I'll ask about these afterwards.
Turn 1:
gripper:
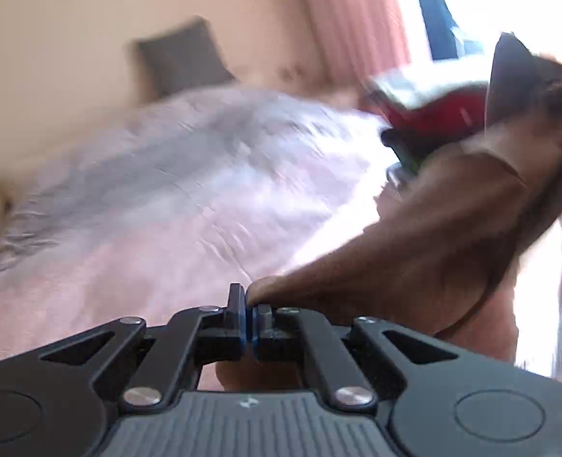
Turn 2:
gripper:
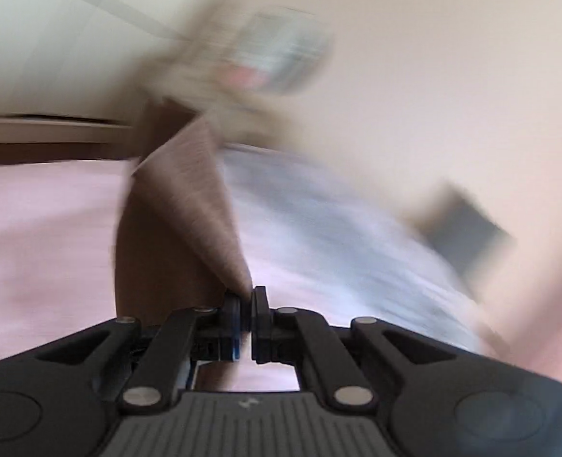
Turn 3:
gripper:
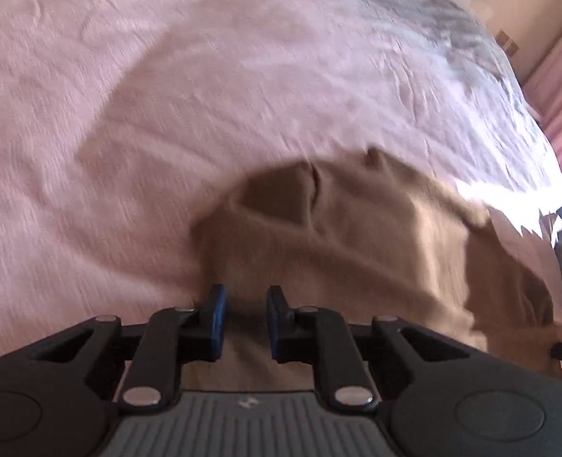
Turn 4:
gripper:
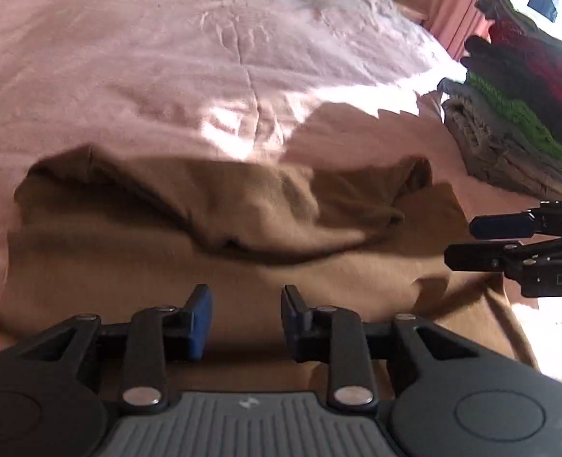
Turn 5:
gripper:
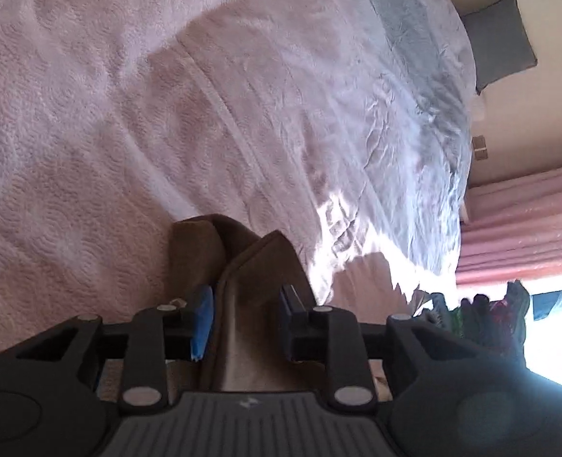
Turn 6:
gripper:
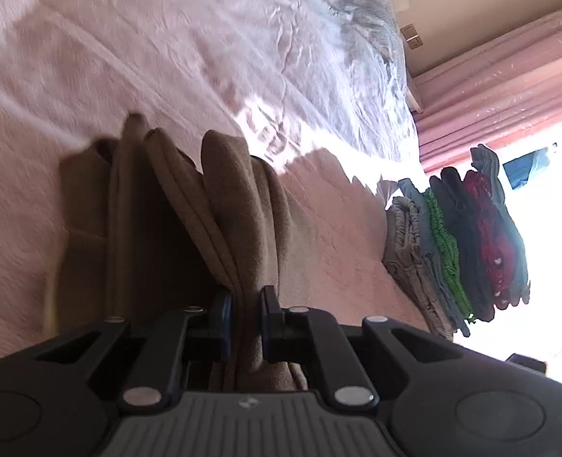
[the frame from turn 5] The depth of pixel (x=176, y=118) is 245 millimetres.
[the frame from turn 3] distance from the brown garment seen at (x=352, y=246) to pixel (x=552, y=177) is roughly 736 millimetres
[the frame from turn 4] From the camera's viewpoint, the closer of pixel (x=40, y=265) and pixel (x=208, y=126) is pixel (x=40, y=265).
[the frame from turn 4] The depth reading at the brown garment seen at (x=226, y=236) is 181 millimetres.
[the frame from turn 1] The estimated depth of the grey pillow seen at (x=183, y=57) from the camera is 1644 millimetres.
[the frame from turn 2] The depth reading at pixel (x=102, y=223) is 488 millimetres.
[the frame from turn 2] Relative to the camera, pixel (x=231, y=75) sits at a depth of 1800 millimetres.
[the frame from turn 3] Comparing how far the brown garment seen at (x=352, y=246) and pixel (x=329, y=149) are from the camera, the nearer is the brown garment seen at (x=352, y=246).
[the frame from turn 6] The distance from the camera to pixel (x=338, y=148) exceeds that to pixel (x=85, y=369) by 505 millimetres.
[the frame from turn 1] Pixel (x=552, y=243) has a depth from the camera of 442 millimetres.
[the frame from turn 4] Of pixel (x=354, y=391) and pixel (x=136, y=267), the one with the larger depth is pixel (x=136, y=267).
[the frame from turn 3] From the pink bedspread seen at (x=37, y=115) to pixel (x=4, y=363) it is 177 millimetres.
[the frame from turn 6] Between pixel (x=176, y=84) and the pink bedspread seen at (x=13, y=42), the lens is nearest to the pink bedspread seen at (x=13, y=42).
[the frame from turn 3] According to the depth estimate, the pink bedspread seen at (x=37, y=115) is 175 millimetres from the camera.
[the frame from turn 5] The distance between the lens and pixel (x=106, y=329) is 88 millimetres.
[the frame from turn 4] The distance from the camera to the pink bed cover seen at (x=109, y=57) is 286 millimetres.
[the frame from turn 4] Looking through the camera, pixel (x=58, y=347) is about 75 millimetres away.
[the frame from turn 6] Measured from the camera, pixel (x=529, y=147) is 1364 millimetres away.
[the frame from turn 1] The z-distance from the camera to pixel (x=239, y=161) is 1205 millimetres.
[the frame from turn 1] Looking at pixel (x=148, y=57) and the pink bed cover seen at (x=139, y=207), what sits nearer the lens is the pink bed cover seen at (x=139, y=207).
